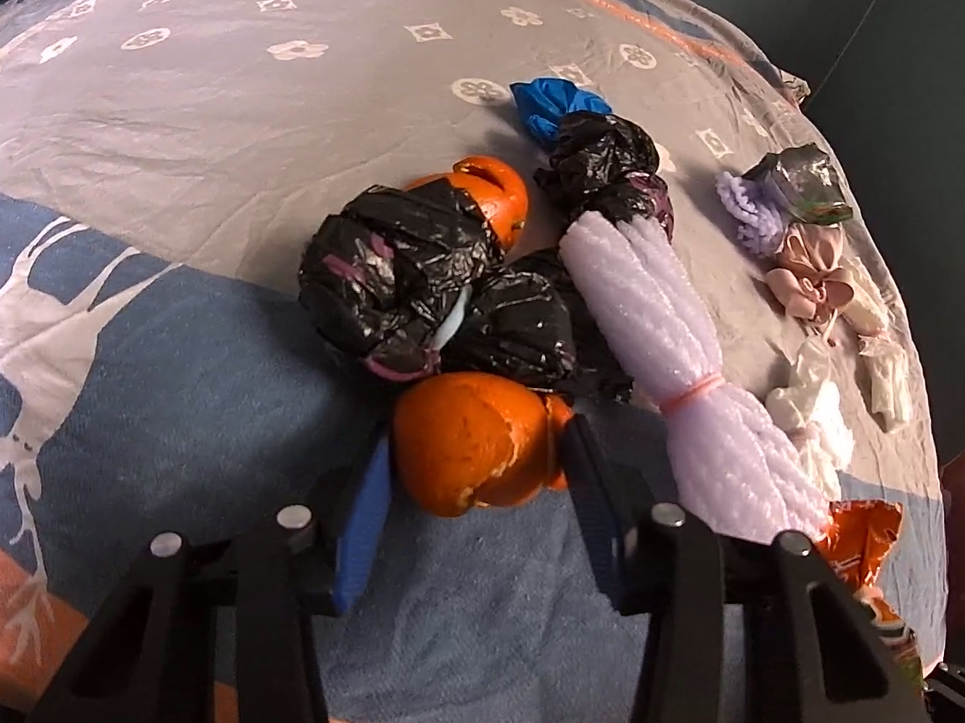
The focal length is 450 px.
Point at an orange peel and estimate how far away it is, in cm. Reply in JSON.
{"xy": [472, 452], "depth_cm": 10.4}
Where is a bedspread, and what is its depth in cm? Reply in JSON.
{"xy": [189, 133], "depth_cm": 19.5}
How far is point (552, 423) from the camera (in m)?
0.118
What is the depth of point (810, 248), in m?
0.247
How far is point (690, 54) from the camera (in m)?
0.493
